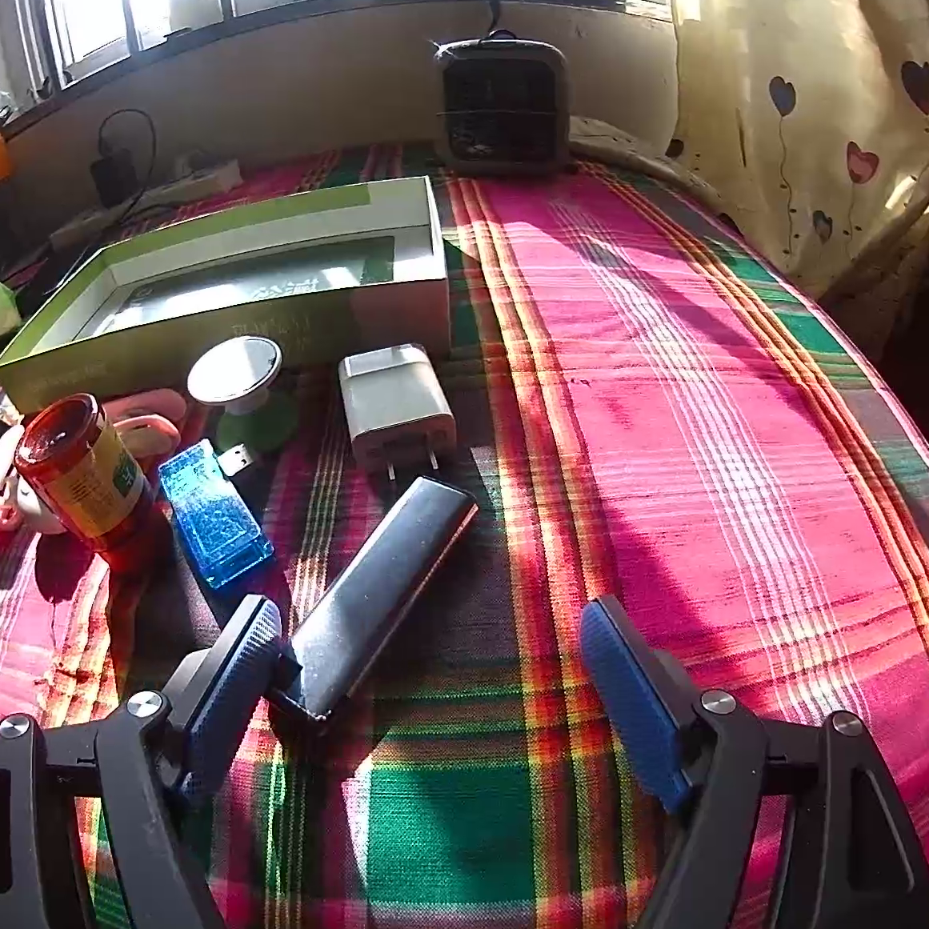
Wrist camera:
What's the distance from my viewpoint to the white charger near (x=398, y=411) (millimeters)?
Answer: That's 151mm.
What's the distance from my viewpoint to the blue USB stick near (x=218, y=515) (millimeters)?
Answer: That's 137mm.
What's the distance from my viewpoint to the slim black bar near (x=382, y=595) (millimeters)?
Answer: That's 122mm.
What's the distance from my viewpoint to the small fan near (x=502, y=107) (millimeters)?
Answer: That's 328mm.
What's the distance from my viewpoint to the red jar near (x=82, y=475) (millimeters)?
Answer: That's 107mm.
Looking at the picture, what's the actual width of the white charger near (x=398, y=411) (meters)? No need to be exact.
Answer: It measures about 0.03m.
